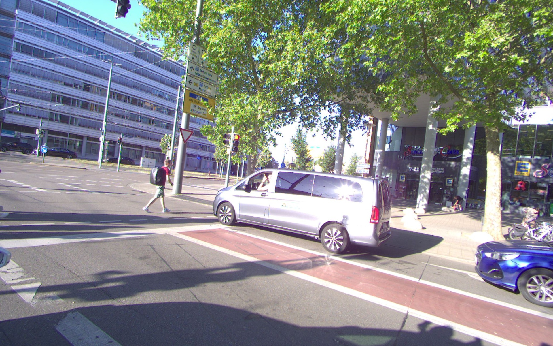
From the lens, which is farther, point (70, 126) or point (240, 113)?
point (70, 126)

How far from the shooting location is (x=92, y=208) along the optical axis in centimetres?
835

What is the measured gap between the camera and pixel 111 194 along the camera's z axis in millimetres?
12150

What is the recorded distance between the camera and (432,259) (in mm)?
7424

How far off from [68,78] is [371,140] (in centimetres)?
5390

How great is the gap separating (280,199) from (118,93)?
207 feet

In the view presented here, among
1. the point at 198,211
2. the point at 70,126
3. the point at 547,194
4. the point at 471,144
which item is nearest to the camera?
the point at 198,211

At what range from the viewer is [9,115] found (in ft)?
152

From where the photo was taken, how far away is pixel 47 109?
4962 centimetres

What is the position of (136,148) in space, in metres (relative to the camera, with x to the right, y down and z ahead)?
(-31.75, -6.86, 63.95)

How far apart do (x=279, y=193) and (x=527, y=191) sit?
3598 cm

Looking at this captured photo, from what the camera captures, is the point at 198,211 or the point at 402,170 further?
the point at 402,170

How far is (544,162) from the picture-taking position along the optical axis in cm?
3053

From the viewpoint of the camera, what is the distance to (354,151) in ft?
179

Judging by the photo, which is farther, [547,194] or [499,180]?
[547,194]

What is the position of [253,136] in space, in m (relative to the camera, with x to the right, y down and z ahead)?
(-1.49, -2.65, 17.72)

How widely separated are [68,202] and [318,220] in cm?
780

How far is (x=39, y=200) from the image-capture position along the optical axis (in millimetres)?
8481

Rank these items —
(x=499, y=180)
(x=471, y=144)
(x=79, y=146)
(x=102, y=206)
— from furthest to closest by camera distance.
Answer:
(x=79, y=146), (x=471, y=144), (x=499, y=180), (x=102, y=206)

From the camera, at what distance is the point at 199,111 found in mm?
15391

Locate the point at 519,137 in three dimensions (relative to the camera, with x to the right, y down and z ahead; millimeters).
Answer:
(30957, -5254, 36354)

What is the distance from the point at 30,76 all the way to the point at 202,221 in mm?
58127

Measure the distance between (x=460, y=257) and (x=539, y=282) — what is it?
9.87 ft
